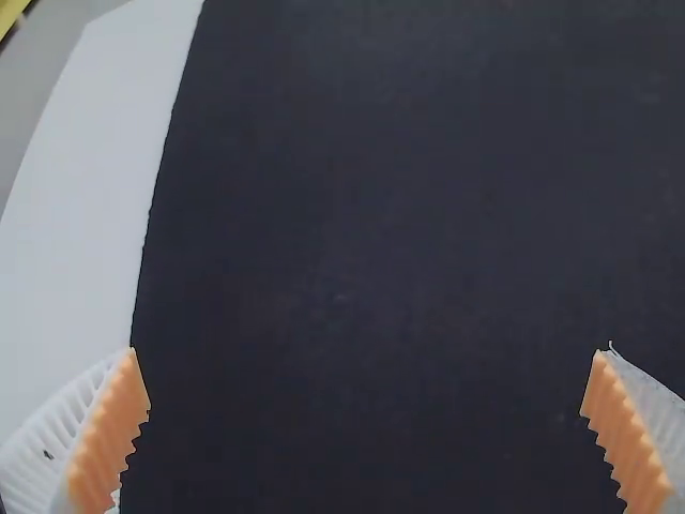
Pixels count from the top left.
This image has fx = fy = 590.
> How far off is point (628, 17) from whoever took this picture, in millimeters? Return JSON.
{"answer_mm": 485}
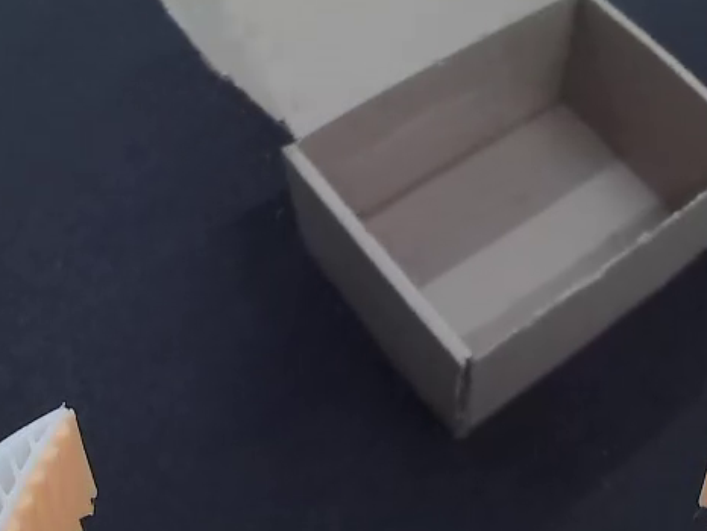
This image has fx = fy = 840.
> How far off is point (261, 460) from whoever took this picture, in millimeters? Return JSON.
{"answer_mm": 380}
